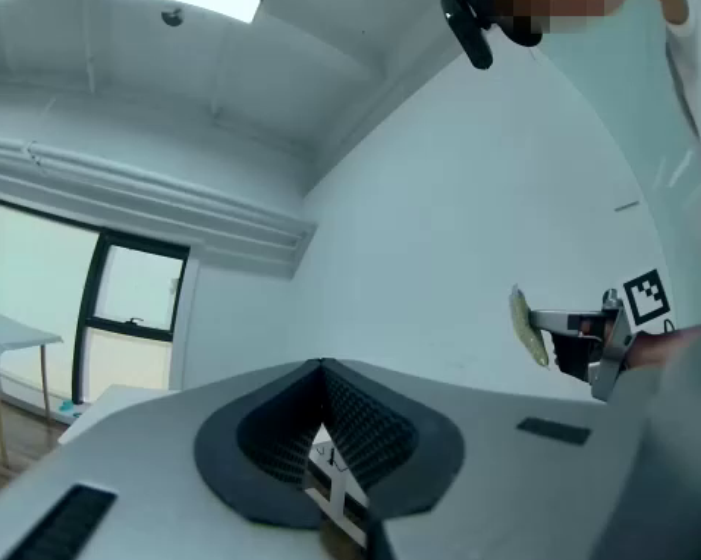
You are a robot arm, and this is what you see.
(1) How far into the scene is the surface at (374,308), counting from the camera in cm?
Solution: 120 cm
(2) If you stretched a string from the surface at (217,126) straight to the surface at (374,308), how long would it be in cm?
Solution: 234 cm
(3) distance from the surface at (289,296) to the surface at (245,274) in cm?
Solution: 49 cm
(4) Could you check if the surface at (358,343) is closer to the camera than 80 cm? Answer yes or no.
Solution: no
